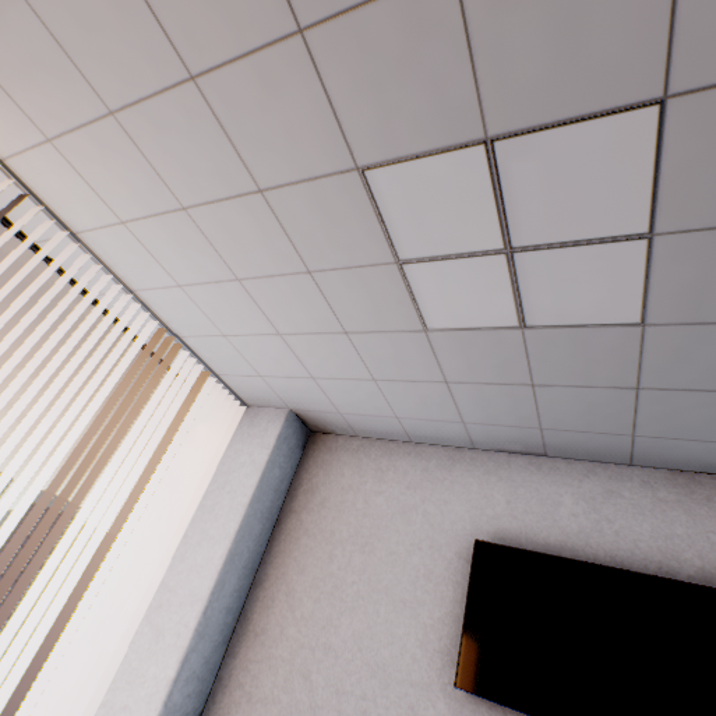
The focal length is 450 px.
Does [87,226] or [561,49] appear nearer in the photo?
[561,49]

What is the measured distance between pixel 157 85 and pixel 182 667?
129 inches

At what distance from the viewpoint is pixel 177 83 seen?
1678 mm

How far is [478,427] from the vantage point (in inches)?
125

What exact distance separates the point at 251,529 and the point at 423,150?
9.73 ft

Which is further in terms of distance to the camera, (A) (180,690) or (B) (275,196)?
(A) (180,690)

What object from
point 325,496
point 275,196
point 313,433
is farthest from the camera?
point 313,433

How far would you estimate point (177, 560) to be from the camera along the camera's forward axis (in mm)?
3360

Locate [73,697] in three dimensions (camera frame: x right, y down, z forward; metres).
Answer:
(-1.92, 2.28, 3.00)

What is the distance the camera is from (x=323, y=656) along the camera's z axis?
297 cm

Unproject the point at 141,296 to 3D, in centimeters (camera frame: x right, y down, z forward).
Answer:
(-152, -43, 306)

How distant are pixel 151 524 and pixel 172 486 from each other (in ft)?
1.08

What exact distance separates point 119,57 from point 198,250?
3.22ft

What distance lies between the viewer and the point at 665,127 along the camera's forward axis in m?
1.36

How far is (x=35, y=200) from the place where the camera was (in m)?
2.49

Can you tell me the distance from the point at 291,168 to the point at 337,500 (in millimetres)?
2638

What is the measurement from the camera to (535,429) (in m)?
2.97

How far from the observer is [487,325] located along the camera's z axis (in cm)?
230

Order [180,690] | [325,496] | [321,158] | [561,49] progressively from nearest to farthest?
1. [561,49]
2. [321,158]
3. [180,690]
4. [325,496]

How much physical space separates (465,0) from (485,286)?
112 centimetres

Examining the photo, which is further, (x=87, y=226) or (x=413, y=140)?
(x=87, y=226)

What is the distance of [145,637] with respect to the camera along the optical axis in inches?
121

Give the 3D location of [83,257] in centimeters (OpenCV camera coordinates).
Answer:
(-182, -67, 288)
